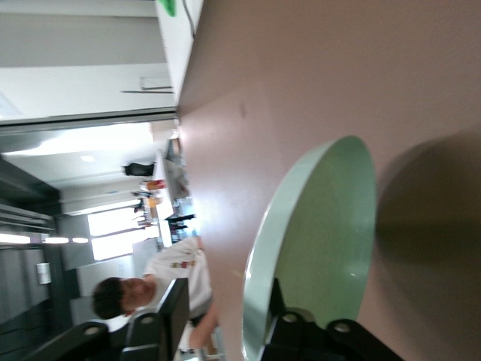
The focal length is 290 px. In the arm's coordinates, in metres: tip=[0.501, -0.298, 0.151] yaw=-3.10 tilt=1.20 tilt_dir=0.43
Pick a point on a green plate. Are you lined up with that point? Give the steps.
Green plate: at (313, 244)
Spot straight below the gripper: (416, 228)
Error right in the picture ≈ -0.023 m
Error up in the picture ≈ -0.006 m
Picture right, in the arm's axes = (cos(yaw), sin(yaw)) = (cos(-3.10), sin(-3.10)) = (-0.999, -0.042)
Picture up, in the arm's axes = (-sin(yaw), cos(yaw)) = (0.042, -0.999)
Move = error right × picture right + error up × picture up = -0.023 × (-0.999, -0.042) + (-0.006) × (0.042, -0.999) = (0.023, 0.007) m
Target = tip + move = (0.501, -0.298) + (0.023, 0.007) = (0.524, -0.291) m
Distance to move = √(0.023² + 0.007²) = 0.024 m
Lined up (within 0.02 m)? 0.024 ≥ 0.02, so no
